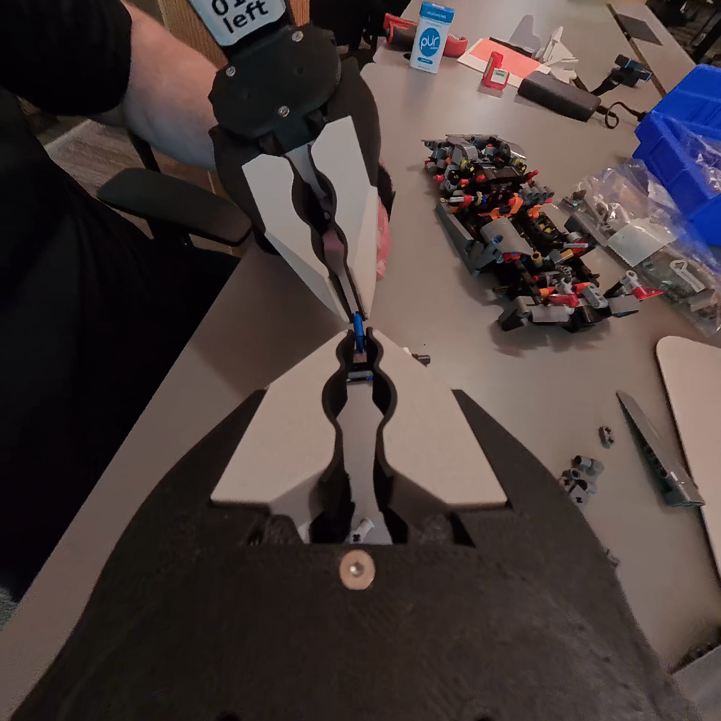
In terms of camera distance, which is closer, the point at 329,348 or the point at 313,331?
the point at 329,348

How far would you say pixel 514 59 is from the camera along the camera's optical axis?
581 mm

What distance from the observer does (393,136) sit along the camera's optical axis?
40.2cm

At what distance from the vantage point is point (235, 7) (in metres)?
0.143

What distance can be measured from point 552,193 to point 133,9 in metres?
0.423

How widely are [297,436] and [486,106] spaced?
2.069 feet

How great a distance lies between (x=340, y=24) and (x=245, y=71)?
1251 millimetres

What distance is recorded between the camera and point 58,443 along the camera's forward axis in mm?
199

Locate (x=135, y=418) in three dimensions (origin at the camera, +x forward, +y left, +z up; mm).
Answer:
(241, 180, -47)

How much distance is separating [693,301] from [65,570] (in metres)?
0.533

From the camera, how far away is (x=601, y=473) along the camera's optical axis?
0.218 m

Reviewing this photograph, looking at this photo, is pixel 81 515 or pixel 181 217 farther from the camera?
pixel 181 217

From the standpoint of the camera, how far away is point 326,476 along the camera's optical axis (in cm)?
6.9

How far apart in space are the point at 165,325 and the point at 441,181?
0.328 meters

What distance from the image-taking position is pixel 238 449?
7.5 cm

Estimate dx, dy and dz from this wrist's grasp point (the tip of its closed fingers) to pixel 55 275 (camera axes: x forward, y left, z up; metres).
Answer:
(0.051, 0.205, 0.042)

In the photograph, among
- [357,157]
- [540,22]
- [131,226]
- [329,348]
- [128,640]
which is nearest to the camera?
[128,640]

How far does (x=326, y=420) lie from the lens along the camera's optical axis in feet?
0.273

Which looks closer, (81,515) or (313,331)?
(81,515)

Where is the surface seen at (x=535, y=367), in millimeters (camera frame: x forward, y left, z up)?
(255, -147, -6)

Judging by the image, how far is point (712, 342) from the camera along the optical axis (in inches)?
11.76

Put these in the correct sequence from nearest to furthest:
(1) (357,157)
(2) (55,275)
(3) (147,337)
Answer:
(1) (357,157), (2) (55,275), (3) (147,337)

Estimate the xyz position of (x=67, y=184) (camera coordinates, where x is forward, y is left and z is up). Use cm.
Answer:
(23.9, 23.1, 13.9)

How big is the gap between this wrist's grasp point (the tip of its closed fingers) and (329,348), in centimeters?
4.1

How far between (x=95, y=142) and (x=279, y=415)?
84.66 inches

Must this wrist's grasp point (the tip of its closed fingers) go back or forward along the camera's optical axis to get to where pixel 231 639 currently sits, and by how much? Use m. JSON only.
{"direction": "back", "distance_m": 0.110}

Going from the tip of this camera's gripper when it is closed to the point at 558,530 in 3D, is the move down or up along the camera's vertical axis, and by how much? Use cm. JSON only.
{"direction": "down", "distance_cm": 4.8}
